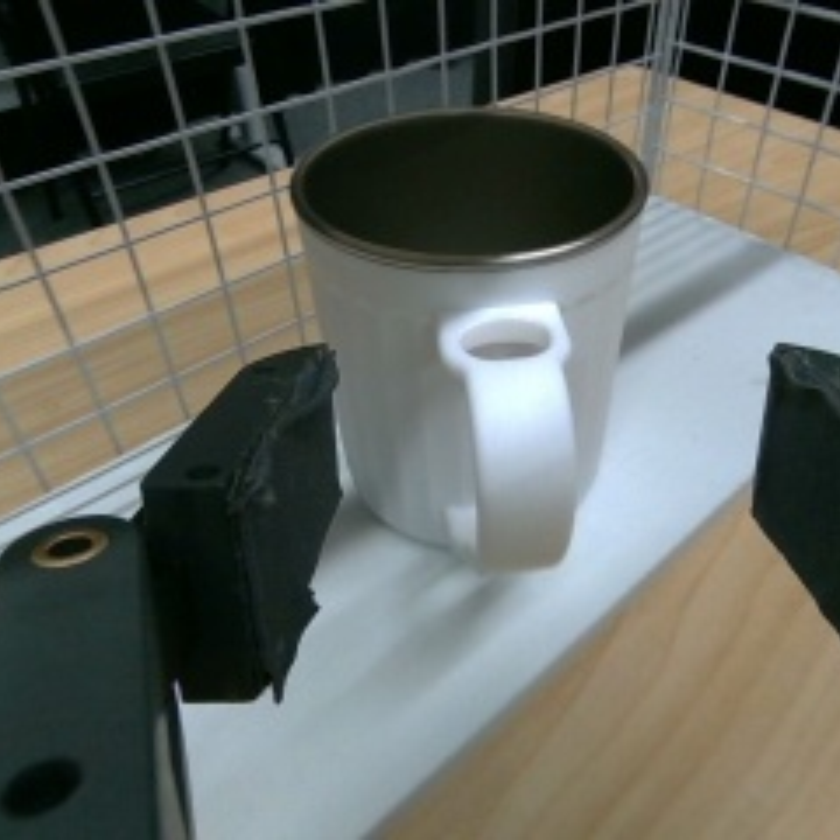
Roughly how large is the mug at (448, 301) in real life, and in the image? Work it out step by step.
Real span ≈ 12.3 cm
Endpoints: (408, 534), (482, 110)
Span in the image = √((482 - 408)² + (534 - 110)²) = 430 px
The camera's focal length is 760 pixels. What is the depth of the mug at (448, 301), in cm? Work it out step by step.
Depth = focal length × real span / span in the image = 760 × 12.3 / 430 = 21.7 cm
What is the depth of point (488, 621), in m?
0.21
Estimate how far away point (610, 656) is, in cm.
21.8
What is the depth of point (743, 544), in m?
0.25
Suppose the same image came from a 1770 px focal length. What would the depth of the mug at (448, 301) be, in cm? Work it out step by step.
Depth = focal length × real span / span in the image = 1770 × 12.3 / 430 = 50.6 cm
